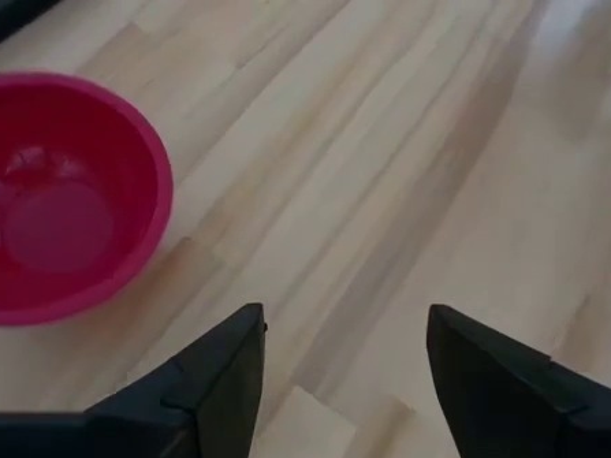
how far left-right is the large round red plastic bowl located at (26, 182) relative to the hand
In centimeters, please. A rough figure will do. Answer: I'd say 16 cm left.
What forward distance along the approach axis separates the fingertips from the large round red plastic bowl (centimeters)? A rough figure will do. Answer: Approx. 13 cm.
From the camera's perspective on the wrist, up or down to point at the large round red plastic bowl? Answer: Should be up.
